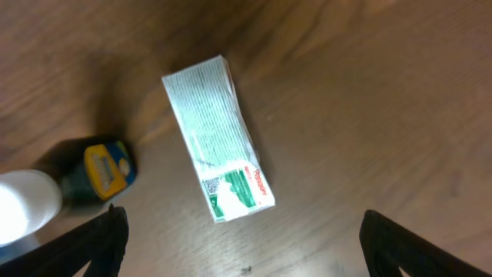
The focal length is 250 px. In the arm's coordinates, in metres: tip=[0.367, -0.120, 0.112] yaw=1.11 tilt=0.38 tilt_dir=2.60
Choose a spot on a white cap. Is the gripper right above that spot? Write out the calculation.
White cap: pixel (29, 191)
Going straight down, the gripper lands at: (240, 177)
Gap right in the image ≈ -0.096 m
Gap up in the image ≈ 0.009 m (measured parallel to the ground, though from here the point appears below the landing spot)
Image right, in the arm's axes = (cos(yaw), sin(yaw)) = (cos(1.11), sin(1.11)) = (0.445, 0.896)
Image up, in the arm's axes = (-sin(yaw), cos(yaw)) = (-0.896, 0.445)
Move = gap right · image right + gap up · image up = -0.096 · (0.445, 0.896) + 0.009 · (-0.896, 0.445) = (-0.051, -0.082) m
Target = tip + move = (0.367, -0.120) + (-0.051, -0.082) = (0.316, -0.202) m
Distance to move = √((-0.051)² + (-0.082)²) = 0.097 m
Lined up (within 0.02 m)? 0.097 ≥ 0.02, so no
